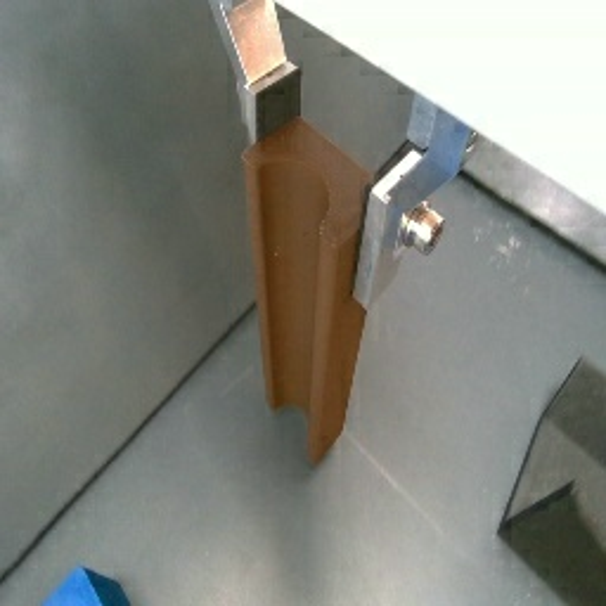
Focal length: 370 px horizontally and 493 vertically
Question: How far apart are the surface at column 192, row 34 and the surface at column 538, row 574 in real space, point to point?
A) 35.2 centimetres
B) 20.5 centimetres
Answer: A) 35.2 centimetres

Question: The surface at column 107, row 261 and the surface at column 467, row 401: which is further from the camera?
A) the surface at column 467, row 401
B) the surface at column 107, row 261
Answer: A) the surface at column 467, row 401

Question: Give the depth of the surface at column 110, row 209 relative to the camera.
A) 23.7 centimetres
B) 44.6 centimetres
Answer: A) 23.7 centimetres

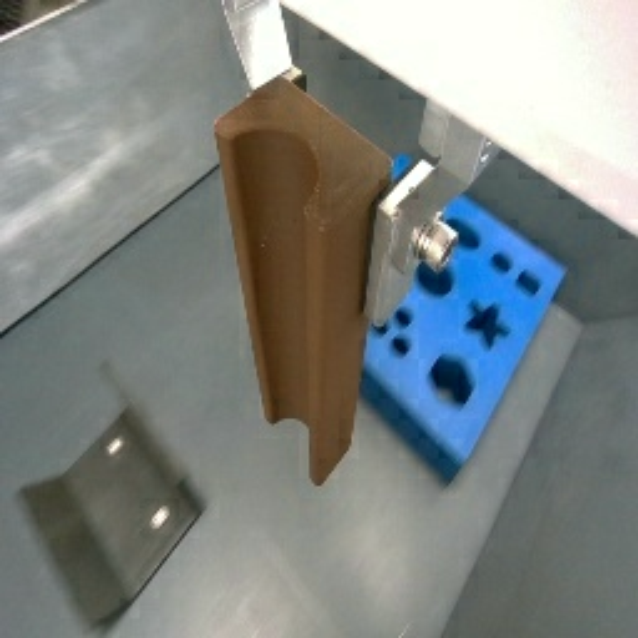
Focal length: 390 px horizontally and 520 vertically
Question: How far apart are the surface at column 120, row 63 and the surface at column 155, row 362 in real space, point to point?
A) 16.3 centimetres
B) 31.2 centimetres
C) 8.5 centimetres
Answer: B) 31.2 centimetres

Question: The surface at column 155, row 362 and the surface at column 252, row 576: which is further from the camera?
A) the surface at column 155, row 362
B) the surface at column 252, row 576
Answer: A) the surface at column 155, row 362

Question: Give the depth of the surface at column 120, row 63 relative to the camera.
A) 51.3 centimetres
B) 26.9 centimetres
C) 187.3 centimetres
D) 98.1 centimetres
Answer: A) 51.3 centimetres

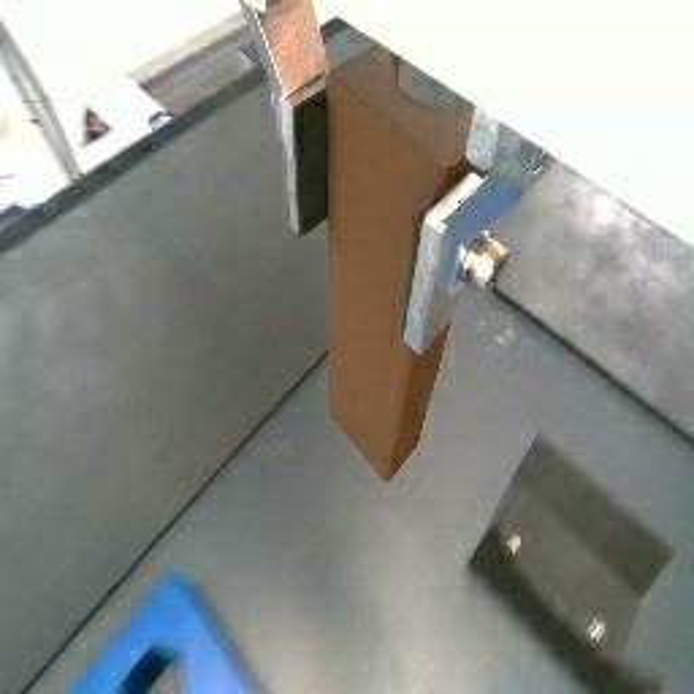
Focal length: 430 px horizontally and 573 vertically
Question: How far apart are the surface at column 150, row 123 and the surface at column 405, row 519 in real space, point to point?
A) 15.3 centimetres
B) 50.4 centimetres
C) 22.7 centimetres
D) 33.9 centimetres
Answer: B) 50.4 centimetres

Question: The surface at column 55, row 158 and the surface at column 291, row 586: which is further from the camera?
A) the surface at column 55, row 158
B) the surface at column 291, row 586
Answer: A) the surface at column 55, row 158

Question: Give the depth of the surface at column 405, row 519 relative to the camera.
A) 78.0 centimetres
B) 38.8 centimetres
C) 314.4 centimetres
D) 156.5 centimetres
Answer: B) 38.8 centimetres

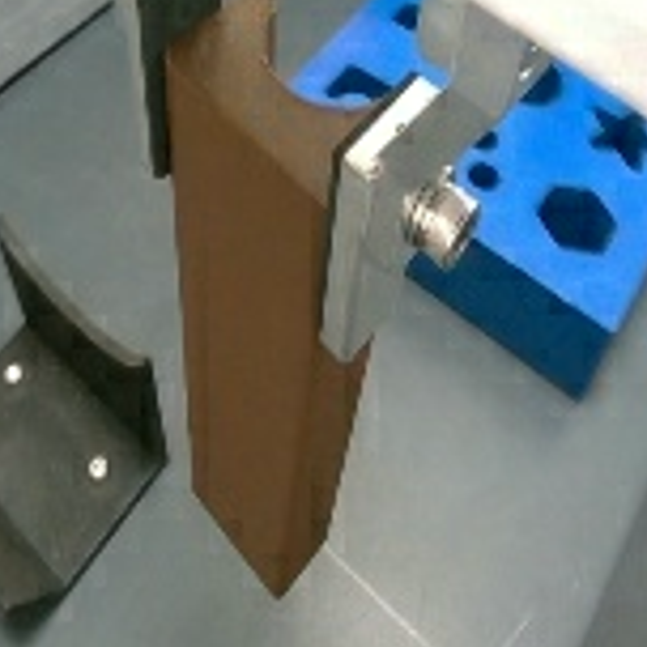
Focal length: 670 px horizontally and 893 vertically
Question: How far apart are the surface at column 236, row 423 and the surface at column 155, row 125 in real space, point to point?
A) 10.0 centimetres
B) 6.9 centimetres
C) 4.7 centimetres
Answer: B) 6.9 centimetres

Question: The surface at column 236, row 423 and the surface at column 19, row 372: which is further from the camera?
A) the surface at column 236, row 423
B) the surface at column 19, row 372
Answer: B) the surface at column 19, row 372

Question: Give the depth of the surface at column 304, row 168 relative to the camera.
A) 37.7 centimetres
B) 12.3 centimetres
C) 17.9 centimetres
D) 25.9 centimetres
Answer: B) 12.3 centimetres

